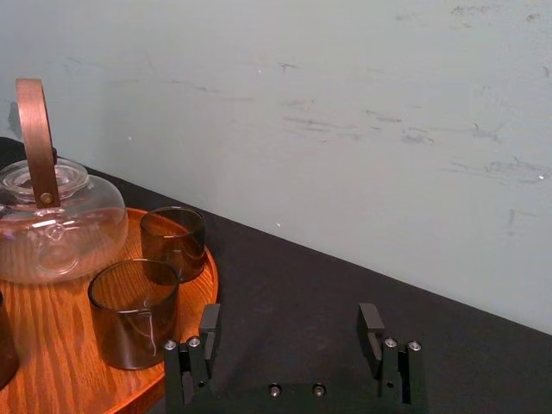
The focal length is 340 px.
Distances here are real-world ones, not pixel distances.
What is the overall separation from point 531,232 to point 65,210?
0.449 meters

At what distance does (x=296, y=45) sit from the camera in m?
0.387

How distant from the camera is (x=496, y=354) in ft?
1.028

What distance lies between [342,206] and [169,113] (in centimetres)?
29.6

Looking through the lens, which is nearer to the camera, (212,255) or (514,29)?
(514,29)

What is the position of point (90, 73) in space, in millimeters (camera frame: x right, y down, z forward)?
(-313, -233, 564)

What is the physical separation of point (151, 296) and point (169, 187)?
295 mm

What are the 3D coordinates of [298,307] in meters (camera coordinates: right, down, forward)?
(0.021, 0.097, 0.345)

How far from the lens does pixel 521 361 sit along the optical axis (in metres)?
0.307

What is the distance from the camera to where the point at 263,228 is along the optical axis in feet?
1.617

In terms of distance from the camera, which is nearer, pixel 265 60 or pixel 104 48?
pixel 265 60

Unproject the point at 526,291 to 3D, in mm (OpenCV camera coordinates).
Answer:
(260, 82, 352)

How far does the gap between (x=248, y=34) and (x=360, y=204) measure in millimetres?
248

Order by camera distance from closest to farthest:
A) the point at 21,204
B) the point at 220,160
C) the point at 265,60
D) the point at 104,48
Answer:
the point at 21,204 < the point at 265,60 < the point at 220,160 < the point at 104,48

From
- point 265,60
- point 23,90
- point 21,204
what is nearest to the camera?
point 23,90

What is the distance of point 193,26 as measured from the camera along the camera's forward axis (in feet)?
1.454

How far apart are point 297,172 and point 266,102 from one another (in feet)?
0.315

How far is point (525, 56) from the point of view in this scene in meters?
0.295

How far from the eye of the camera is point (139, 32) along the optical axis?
0.489m

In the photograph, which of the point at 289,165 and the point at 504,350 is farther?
the point at 289,165

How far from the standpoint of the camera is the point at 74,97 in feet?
1.985

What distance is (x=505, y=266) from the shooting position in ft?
1.161

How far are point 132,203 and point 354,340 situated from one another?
385 mm
